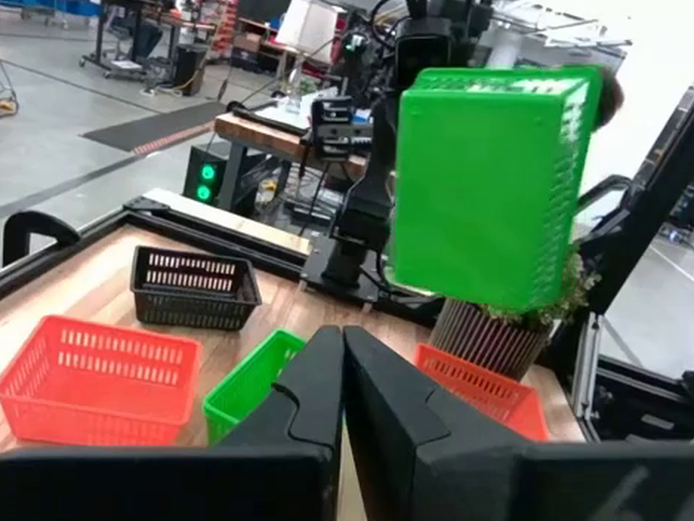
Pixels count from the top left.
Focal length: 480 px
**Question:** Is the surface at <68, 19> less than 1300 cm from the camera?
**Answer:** Yes

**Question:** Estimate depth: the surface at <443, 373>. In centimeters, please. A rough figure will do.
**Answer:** 61 cm

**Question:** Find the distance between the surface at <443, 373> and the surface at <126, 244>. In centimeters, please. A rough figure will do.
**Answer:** 50 cm

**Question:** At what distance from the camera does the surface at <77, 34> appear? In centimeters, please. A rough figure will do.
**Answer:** 542 cm

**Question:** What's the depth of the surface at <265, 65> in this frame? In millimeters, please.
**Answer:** 5167 mm

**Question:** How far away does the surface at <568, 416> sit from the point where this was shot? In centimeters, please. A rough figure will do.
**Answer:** 69 cm

